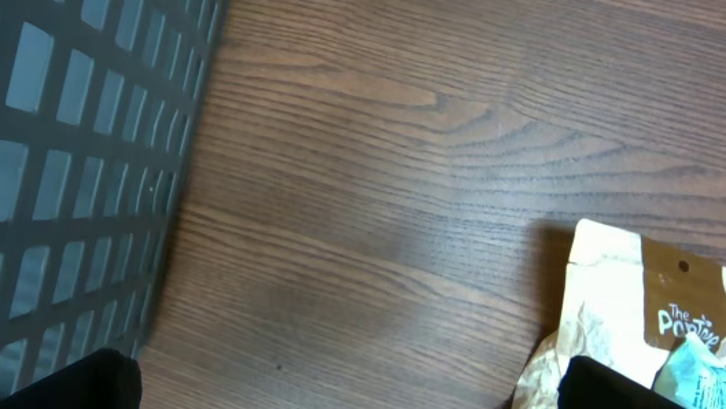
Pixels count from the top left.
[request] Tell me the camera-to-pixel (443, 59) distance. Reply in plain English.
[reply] It's 317 mm away.
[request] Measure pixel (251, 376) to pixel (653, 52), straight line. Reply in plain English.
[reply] Somewhere around 361 mm.
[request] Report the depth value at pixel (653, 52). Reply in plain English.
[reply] About 312 mm from the camera.
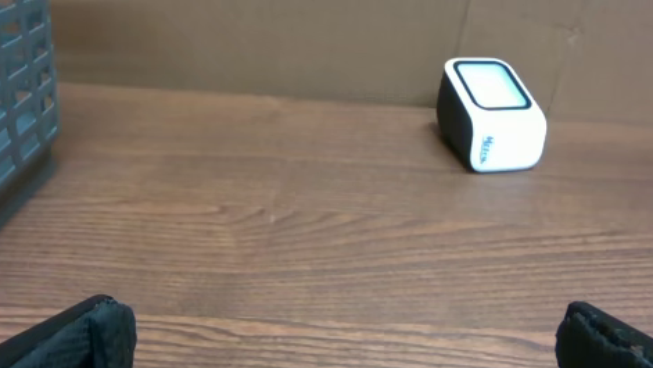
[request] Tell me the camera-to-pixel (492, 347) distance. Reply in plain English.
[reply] It's 295 mm away.
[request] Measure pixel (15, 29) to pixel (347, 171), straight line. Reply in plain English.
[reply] Somewhere around 306 mm.
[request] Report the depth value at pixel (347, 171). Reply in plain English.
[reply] About 465 mm from the camera.
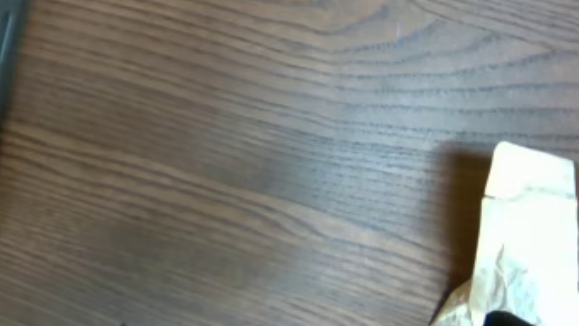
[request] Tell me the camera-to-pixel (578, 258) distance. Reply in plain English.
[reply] It's 276 mm away.
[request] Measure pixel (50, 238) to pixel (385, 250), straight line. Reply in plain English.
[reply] Somewhere around 192 mm.
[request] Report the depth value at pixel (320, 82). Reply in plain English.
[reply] About 317 mm from the camera.
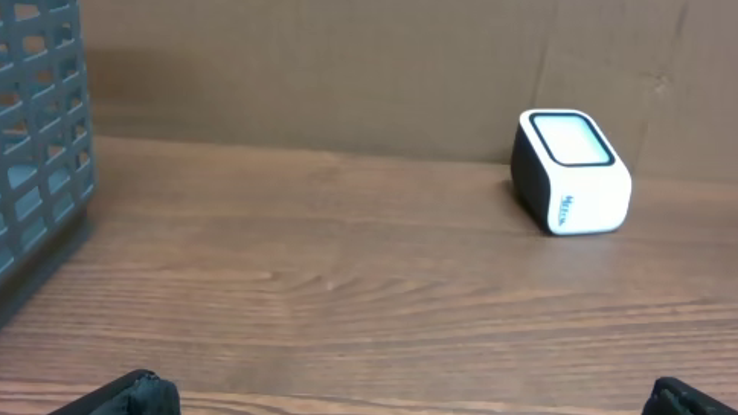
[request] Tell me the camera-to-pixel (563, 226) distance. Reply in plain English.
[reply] It's 464 mm away.
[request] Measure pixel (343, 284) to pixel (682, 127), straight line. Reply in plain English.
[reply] Somewhere around 474 mm.
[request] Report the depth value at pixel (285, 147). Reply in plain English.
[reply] About 631 mm from the camera.
